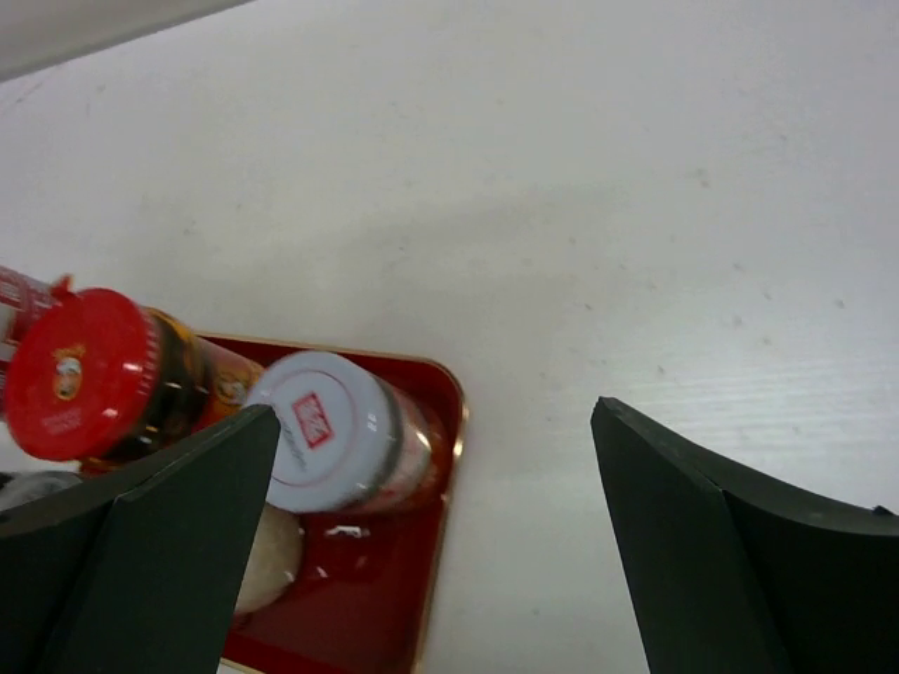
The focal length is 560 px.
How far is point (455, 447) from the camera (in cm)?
28.4
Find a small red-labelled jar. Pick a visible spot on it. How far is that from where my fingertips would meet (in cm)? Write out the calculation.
Where the fingertips would meet: at (433, 413), depth ≈ 14.9 cm
Small red-labelled jar: at (337, 428), depth ≈ 20.6 cm
Ahead = object depth − fingertip depth = 20.6 − 14.9 = 5.7 cm
Right of the fingertips ≈ -3.8 cm
Down from the fingertips ≈ 1.3 cm
Straight-line distance = √(ahead² + right² + down²) = √(5.7² + (-3.8)² + 1.3²) = 7.0 cm
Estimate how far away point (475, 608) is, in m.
0.264
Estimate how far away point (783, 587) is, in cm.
6.3
